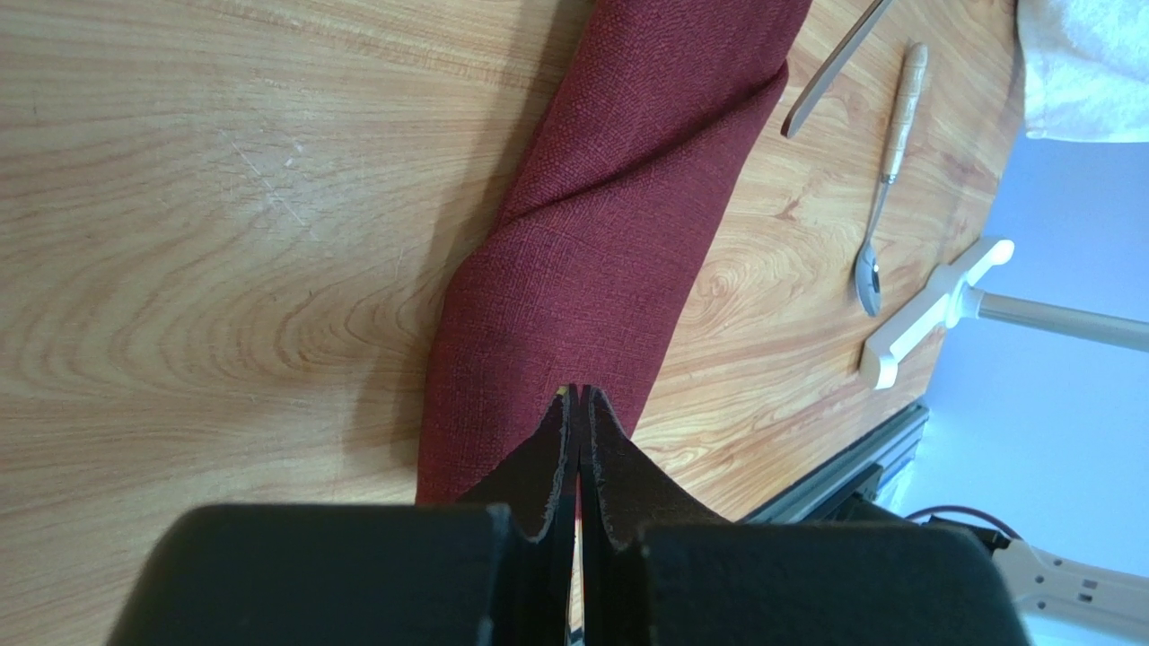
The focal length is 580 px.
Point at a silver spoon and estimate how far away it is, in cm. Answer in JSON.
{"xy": [867, 285], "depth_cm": 39.0}
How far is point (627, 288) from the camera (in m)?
0.186
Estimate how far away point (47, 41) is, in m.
0.092
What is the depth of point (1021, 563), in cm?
42.9
